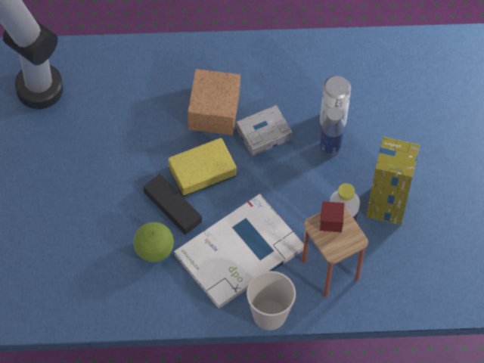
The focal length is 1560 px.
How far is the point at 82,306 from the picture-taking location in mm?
2922

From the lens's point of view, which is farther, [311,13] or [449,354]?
[311,13]

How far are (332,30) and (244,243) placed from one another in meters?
0.53

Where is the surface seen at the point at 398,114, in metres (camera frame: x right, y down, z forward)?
(0.316, -0.135, 3.135)

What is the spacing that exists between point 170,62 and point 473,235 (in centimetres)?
71.1

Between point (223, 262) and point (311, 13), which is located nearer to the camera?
point (223, 262)

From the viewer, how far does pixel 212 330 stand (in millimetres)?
2903

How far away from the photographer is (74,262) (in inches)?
116.75

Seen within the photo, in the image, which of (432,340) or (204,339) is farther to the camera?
(432,340)

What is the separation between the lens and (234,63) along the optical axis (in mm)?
3187

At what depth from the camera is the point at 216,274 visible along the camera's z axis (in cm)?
294.2

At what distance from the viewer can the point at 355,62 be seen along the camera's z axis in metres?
3.19

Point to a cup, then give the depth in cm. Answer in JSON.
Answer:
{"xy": [271, 299], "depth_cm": 292.6}

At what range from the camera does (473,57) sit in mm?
3204

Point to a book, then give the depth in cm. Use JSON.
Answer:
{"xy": [239, 250], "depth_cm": 296.6}

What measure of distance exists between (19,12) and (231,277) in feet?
2.08

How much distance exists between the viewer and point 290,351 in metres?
3.58

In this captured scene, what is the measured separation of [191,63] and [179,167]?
0.876 feet

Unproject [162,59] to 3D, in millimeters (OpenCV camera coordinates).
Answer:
(-164, -251, 3190)
